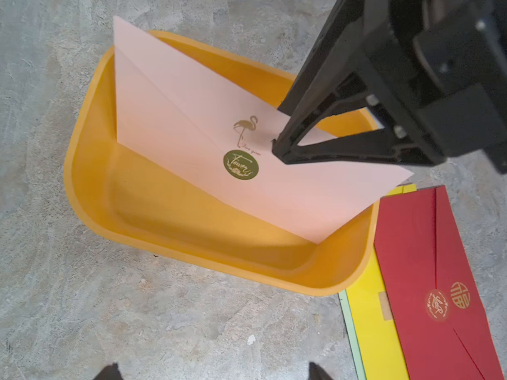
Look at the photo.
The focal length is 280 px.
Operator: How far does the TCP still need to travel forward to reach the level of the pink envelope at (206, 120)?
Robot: 158 millimetres.
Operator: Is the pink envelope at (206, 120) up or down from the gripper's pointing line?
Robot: Up.
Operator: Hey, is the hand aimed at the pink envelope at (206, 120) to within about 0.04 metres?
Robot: No.
